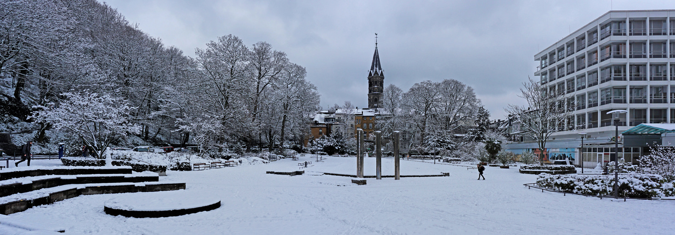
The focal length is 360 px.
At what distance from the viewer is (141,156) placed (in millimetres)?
25578

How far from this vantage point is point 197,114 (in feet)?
114

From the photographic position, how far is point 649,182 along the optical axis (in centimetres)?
1500

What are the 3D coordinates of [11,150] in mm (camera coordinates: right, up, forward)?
(-22659, -2271, 25156)

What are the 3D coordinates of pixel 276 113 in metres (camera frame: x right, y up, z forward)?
(-7.89, 0.45, 46.53)

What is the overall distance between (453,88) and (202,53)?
36.6 m

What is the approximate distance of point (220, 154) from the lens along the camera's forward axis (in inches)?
1351

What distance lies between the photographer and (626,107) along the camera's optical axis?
38938mm

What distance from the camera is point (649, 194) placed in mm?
14562

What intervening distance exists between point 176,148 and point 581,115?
1861 inches

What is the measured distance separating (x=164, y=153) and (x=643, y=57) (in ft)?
162

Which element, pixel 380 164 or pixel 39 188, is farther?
pixel 380 164

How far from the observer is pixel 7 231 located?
563cm

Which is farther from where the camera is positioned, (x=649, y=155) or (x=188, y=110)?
(x=188, y=110)

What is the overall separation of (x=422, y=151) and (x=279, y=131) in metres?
21.2

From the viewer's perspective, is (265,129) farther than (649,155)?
Yes

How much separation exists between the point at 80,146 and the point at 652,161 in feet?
118

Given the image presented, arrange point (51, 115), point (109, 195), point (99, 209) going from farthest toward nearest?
1. point (51, 115)
2. point (109, 195)
3. point (99, 209)

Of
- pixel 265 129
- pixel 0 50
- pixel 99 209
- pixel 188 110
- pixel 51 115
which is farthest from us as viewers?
pixel 265 129

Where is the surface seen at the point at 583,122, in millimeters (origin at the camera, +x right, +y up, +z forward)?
(29959, -601, 44062)

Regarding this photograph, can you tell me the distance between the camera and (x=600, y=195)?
1488 centimetres

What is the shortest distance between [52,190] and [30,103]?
88.8ft

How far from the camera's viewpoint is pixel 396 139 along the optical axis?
72.1ft
